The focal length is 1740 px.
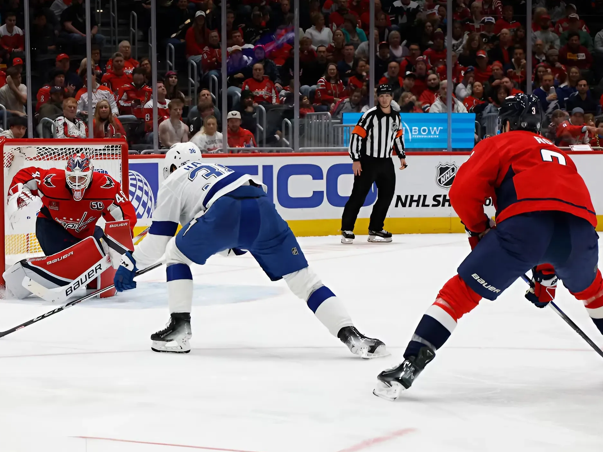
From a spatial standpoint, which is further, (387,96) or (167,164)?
(387,96)

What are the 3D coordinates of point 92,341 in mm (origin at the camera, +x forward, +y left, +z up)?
(7838, 942, -522)

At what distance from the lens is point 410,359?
5.69 m

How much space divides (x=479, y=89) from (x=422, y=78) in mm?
726

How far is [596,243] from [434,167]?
1238 centimetres

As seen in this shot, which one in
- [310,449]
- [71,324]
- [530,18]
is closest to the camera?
[310,449]

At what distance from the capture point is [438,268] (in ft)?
42.5

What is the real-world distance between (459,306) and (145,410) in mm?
1067

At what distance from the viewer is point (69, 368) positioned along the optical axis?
6.75 meters

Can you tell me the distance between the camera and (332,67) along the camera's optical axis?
727 inches

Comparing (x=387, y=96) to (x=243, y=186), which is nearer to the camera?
(x=243, y=186)

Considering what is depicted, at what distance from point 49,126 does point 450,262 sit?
418cm

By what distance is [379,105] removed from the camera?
1664 cm

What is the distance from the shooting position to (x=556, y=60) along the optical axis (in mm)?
20040

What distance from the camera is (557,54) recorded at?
20181 mm

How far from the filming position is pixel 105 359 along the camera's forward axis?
7.09 meters

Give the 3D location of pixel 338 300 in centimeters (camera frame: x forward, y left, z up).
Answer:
(714, -15, -31)

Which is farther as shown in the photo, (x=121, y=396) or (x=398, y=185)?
(x=398, y=185)

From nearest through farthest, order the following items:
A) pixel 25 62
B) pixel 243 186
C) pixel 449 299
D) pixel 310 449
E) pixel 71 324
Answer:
pixel 310 449 < pixel 449 299 < pixel 243 186 < pixel 71 324 < pixel 25 62

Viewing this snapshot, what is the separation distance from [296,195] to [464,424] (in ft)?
40.6

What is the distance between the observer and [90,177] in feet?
34.2

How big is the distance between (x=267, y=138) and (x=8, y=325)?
8.78 m

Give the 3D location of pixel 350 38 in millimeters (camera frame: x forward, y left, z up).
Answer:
(18906, -531, 2032)
